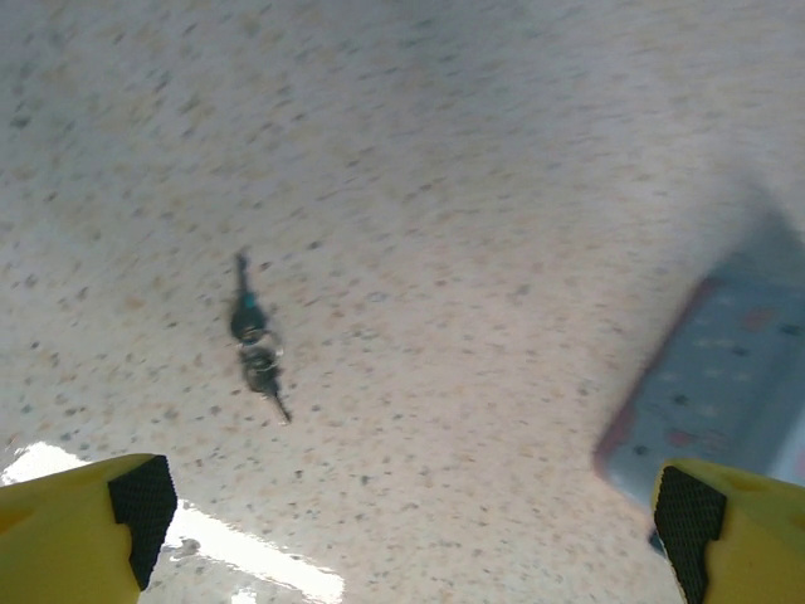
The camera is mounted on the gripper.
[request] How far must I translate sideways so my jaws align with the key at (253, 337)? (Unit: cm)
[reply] 5.6cm left
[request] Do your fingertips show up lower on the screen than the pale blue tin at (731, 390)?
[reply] yes
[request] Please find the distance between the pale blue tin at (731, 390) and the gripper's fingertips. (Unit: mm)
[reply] approx. 190mm
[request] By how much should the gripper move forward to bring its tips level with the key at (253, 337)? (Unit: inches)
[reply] approx. 3.2in
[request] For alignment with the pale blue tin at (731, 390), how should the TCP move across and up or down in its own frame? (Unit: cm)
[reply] 14.3cm right, 6.1cm down
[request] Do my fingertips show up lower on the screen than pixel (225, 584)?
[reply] no
